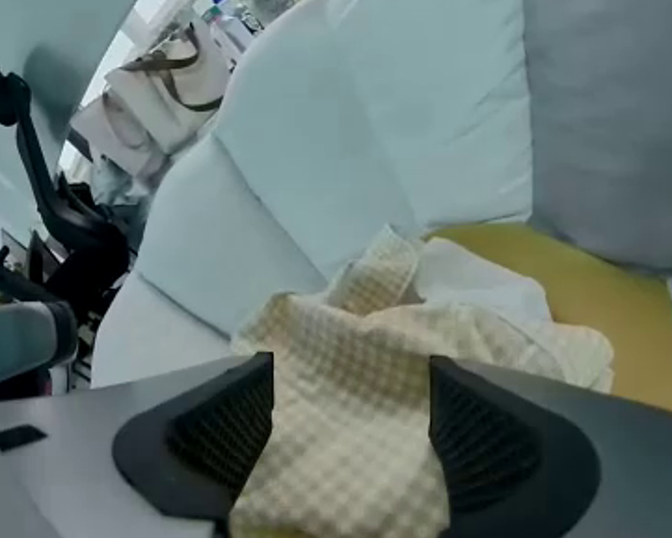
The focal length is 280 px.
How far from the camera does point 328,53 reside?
0.266m

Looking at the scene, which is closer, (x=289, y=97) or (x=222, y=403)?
(x=222, y=403)

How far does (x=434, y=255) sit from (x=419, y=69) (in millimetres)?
178

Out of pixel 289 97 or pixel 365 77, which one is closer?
pixel 365 77

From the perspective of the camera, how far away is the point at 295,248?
14.39 inches

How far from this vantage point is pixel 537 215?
0.225 metres

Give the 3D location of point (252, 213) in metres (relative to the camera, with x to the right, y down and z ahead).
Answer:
(-0.114, -0.073, 0.366)

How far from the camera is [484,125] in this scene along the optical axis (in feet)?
0.691

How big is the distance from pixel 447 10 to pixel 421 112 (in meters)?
0.103

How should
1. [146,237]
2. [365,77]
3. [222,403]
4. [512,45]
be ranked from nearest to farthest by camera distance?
[222,403]
[512,45]
[365,77]
[146,237]

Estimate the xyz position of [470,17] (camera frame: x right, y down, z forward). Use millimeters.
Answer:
(120, -218, 173)

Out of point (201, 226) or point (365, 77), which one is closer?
point (365, 77)

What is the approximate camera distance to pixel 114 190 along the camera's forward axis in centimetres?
63.4

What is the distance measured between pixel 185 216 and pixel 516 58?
0.431 m

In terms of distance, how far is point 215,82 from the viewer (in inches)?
20.38

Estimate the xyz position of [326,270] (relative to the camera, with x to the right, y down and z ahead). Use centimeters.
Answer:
(-1.2, 0.3, 35.6)

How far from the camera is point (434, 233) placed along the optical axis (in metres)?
0.277

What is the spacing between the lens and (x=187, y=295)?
0.368 meters

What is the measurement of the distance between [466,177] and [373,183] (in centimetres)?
10.0

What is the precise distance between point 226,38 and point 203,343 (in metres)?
0.573

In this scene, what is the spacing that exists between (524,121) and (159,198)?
19.87 inches

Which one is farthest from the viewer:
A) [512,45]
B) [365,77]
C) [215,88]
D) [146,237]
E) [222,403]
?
[215,88]

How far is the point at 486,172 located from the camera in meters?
0.231
